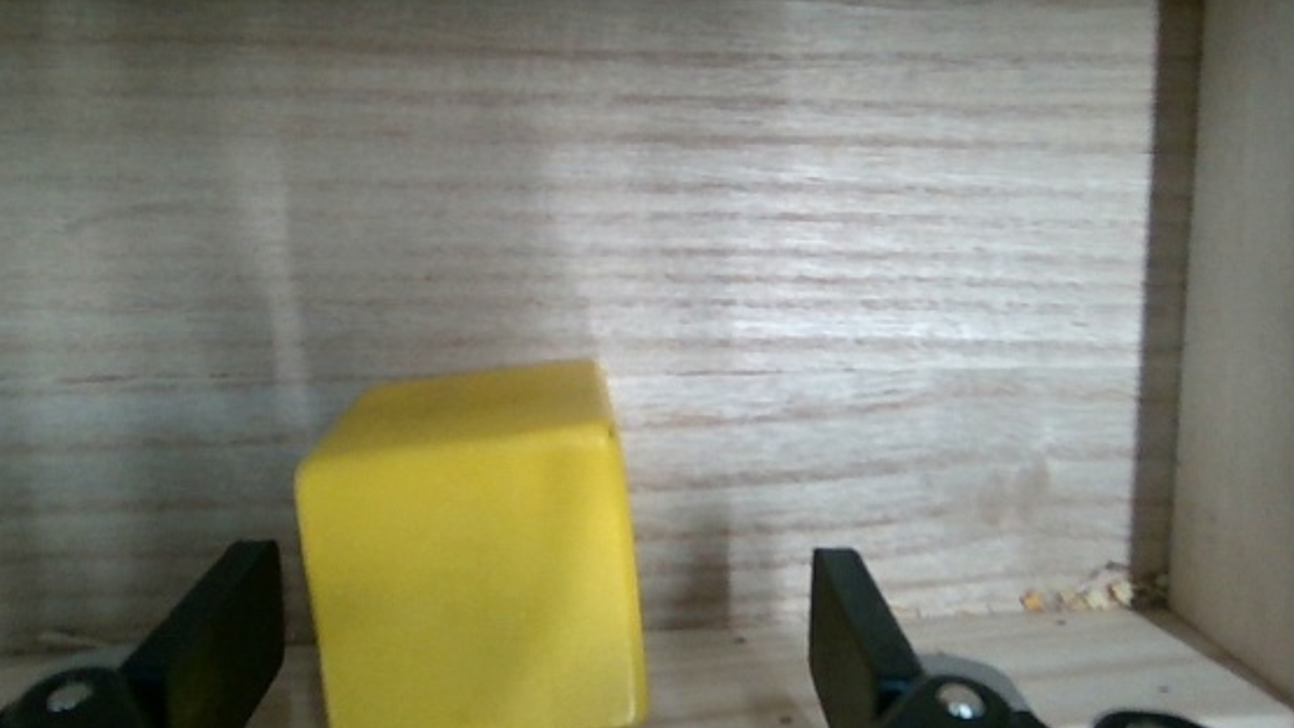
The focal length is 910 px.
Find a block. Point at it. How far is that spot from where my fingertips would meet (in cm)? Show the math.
Where the fingertips would meet: at (555, 570), depth: about 16.4 cm
Block: at (465, 495), depth: about 13.6 cm
Ahead = object depth - fingertip depth = 13.6 - 16.4 = -2.8 cm
Right of the fingertips: about -1.2 cm
Down from the fingertips: about -2.1 cm
Distance = sqrt(ahead^2 + right^2 + down^2) = sqrt((-2.8)^2 + (-1.2)^2 + (-2.1)^2) = 3.7 cm
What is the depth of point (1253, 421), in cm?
17.6
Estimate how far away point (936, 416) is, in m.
0.191
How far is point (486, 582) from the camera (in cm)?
13.7
